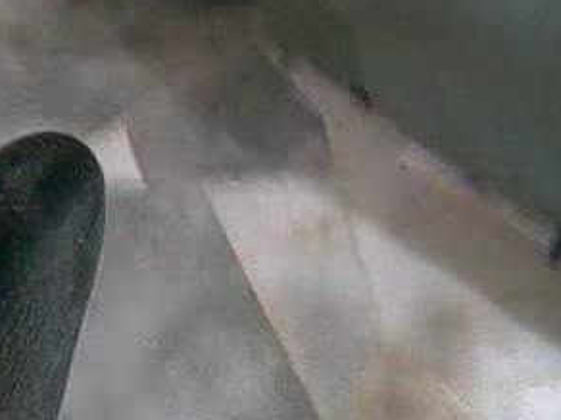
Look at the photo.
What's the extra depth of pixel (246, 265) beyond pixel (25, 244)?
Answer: about 810 millimetres
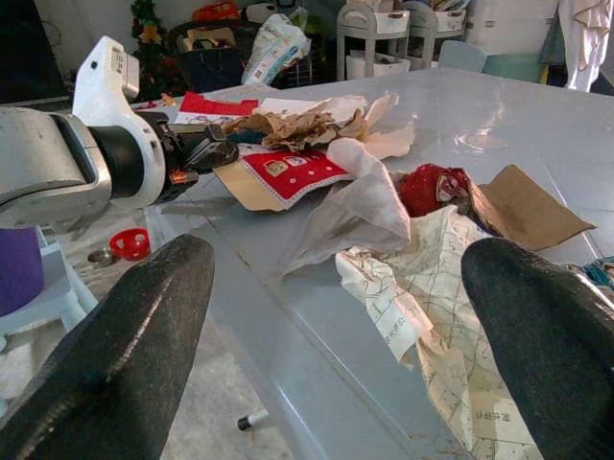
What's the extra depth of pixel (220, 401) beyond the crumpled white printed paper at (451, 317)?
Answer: about 806 millimetres
